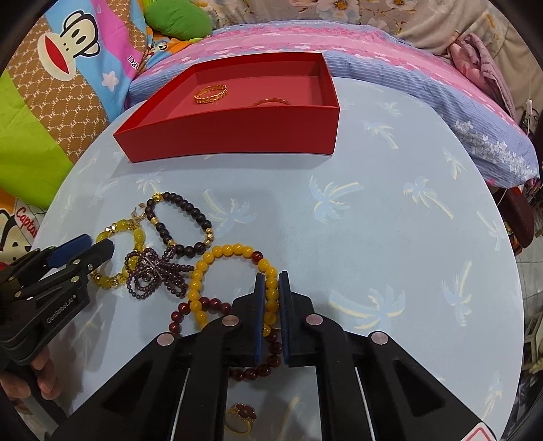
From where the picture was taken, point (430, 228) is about 135 millimetres away.
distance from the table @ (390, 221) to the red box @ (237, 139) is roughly 147 millimetres
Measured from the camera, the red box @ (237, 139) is 178 millimetres away.
